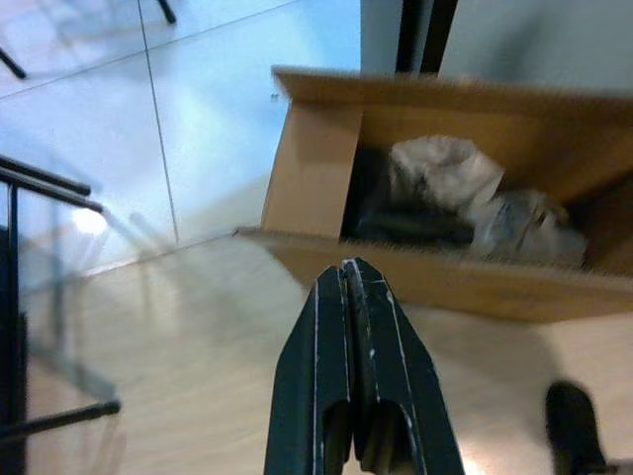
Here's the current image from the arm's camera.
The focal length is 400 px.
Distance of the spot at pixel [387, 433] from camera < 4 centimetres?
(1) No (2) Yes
1
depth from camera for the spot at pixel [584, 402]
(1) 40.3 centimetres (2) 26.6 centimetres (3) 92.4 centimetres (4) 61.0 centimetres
4
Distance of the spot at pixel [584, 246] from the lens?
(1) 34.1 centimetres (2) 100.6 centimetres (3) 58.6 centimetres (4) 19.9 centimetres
3
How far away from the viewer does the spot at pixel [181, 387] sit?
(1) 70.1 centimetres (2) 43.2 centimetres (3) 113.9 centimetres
1
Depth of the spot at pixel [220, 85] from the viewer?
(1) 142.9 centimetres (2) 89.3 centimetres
2
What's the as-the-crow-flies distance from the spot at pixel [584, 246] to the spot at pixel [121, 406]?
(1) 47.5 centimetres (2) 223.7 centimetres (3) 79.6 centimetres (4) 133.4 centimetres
3
